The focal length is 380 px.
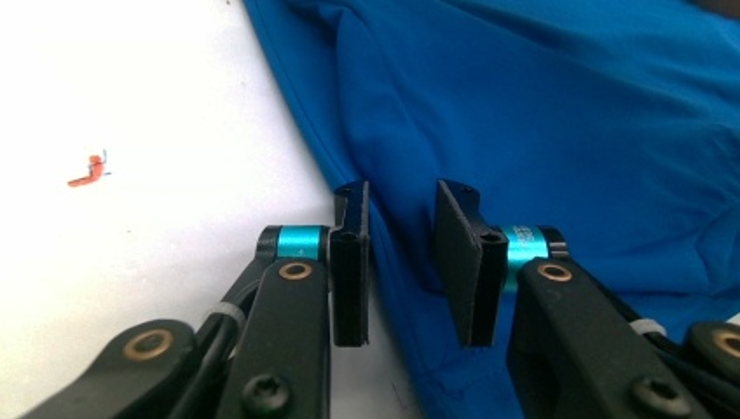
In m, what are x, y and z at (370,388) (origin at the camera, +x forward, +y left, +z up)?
(0.099, 0.000, -0.047)

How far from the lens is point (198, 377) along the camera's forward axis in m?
0.054

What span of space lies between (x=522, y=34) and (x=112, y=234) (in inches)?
7.22

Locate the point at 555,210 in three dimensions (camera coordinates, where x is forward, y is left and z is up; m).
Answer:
(0.128, -0.063, 0.000)

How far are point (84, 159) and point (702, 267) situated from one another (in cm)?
20.1

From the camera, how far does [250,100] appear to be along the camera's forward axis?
0.439 ft

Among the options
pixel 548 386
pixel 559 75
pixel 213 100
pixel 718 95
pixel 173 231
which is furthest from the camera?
pixel 718 95

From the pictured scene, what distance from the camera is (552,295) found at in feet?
0.210

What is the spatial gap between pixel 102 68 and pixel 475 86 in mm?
136

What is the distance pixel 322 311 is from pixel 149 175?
8.0cm

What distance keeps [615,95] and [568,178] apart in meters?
0.068

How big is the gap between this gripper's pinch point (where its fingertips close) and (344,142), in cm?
2.9

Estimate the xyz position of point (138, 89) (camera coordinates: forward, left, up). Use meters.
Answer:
(0.125, 0.077, 0.040)

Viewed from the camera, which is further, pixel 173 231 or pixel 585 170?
pixel 585 170

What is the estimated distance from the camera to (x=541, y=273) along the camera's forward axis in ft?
0.231

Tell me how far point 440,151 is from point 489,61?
64 millimetres

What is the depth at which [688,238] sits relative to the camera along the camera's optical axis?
5.49 inches

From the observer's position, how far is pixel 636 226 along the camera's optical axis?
0.134 meters

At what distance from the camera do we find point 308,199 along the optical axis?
4.64 inches

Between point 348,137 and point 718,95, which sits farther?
point 718,95

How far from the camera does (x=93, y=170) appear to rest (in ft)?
0.351

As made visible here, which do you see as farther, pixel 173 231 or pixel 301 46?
pixel 301 46

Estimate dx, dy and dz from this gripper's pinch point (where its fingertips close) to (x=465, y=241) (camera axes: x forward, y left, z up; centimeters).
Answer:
(-3.2, -1.0, -0.5)

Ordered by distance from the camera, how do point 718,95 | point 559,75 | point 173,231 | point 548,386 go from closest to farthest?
point 548,386
point 173,231
point 559,75
point 718,95

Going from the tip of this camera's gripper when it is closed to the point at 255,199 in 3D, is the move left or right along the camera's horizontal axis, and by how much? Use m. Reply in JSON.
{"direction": "left", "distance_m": 0.044}

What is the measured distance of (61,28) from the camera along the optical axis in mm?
132

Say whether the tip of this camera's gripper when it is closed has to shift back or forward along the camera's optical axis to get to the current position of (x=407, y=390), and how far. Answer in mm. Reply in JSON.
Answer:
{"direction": "back", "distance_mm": 22}
